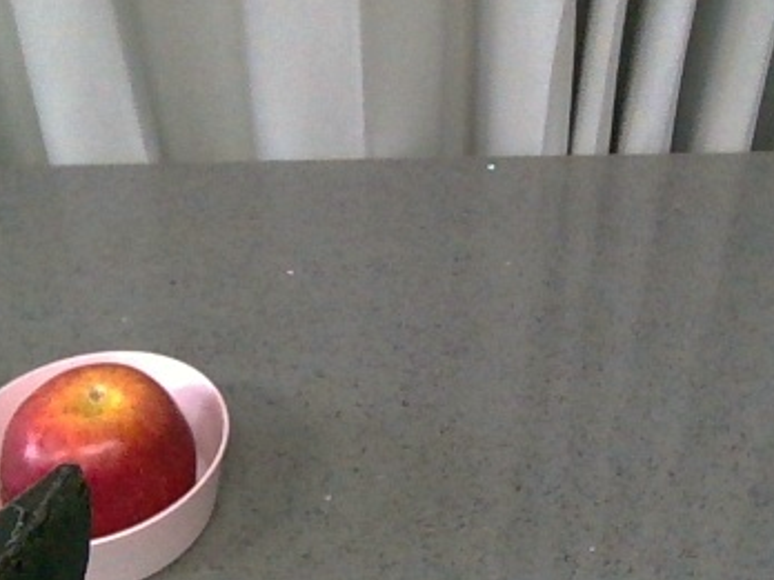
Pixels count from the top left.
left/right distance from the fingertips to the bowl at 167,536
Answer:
Left: 0.098 m.
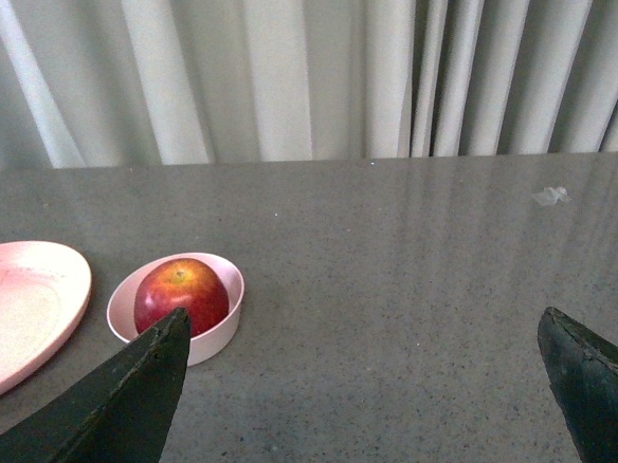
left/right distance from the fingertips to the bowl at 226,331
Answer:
Left: 0.098 m.
